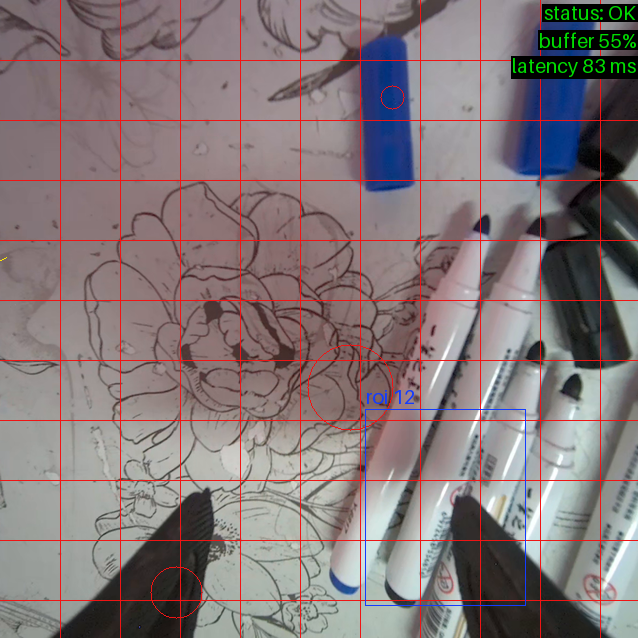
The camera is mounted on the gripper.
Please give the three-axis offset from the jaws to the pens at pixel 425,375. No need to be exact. It's 3 centimetres to the right, 2 centimetres up and 3 centimetres forward.
